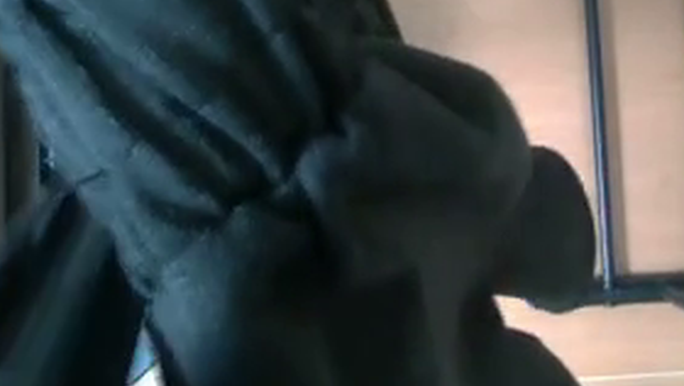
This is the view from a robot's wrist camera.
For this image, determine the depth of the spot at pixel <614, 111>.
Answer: 118.6 cm
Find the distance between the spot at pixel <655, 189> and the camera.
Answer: 119.0 cm
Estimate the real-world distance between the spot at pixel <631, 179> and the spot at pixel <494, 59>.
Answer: 28.5 cm
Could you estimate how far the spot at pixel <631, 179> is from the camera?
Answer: 119.1 cm
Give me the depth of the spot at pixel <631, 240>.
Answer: 119.7 cm
